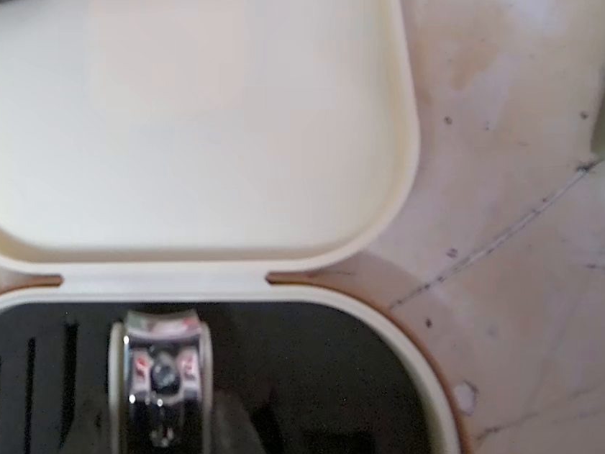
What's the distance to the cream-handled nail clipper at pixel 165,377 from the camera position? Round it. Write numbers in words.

nine centimetres

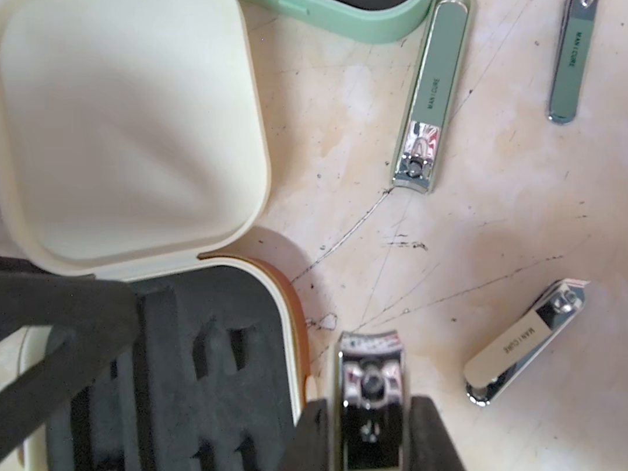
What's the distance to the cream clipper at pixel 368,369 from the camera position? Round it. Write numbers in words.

nine centimetres

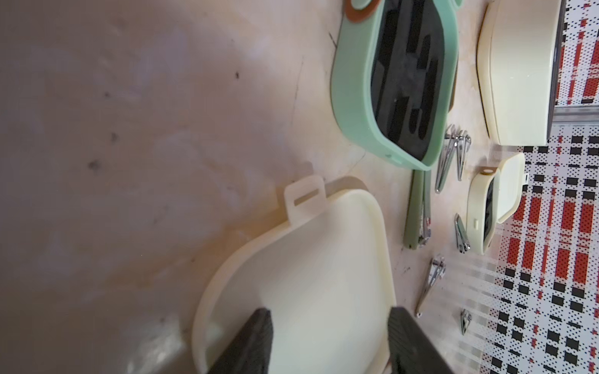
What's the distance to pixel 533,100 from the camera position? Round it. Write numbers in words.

twenty-seven centimetres

